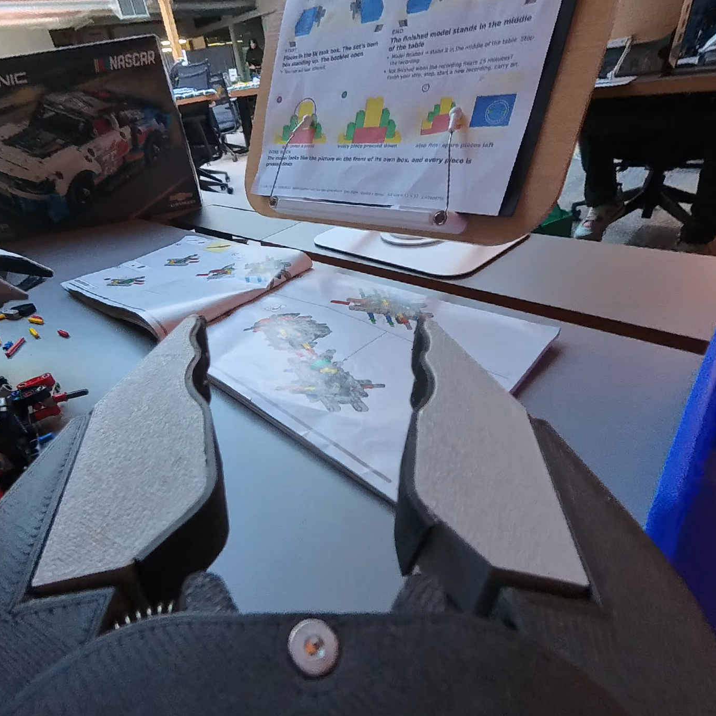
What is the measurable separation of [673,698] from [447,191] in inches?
14.19

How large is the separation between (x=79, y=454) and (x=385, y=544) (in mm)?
159

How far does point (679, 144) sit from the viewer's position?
5.636 ft

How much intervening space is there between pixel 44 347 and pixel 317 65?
15.57 inches

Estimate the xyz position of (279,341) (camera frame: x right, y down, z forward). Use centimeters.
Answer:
(-6.8, -1.3, 34.5)

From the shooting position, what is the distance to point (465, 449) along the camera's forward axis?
3.36 inches

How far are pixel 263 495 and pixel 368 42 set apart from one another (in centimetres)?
41.6

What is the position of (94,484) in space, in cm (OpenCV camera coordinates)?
(-4.7, 2.3, 6.9)

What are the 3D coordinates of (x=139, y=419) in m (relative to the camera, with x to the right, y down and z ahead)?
(-0.047, 0.013, 0.084)

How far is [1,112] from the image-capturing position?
60.3 cm

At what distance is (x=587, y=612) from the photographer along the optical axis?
0.201 feet

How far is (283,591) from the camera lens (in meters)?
0.185

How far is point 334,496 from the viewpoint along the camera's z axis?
0.225 m

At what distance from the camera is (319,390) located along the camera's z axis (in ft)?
0.959

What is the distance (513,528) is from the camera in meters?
0.071

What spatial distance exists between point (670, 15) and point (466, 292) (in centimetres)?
136.8

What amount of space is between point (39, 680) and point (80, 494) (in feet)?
0.096

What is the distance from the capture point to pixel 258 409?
28.0cm
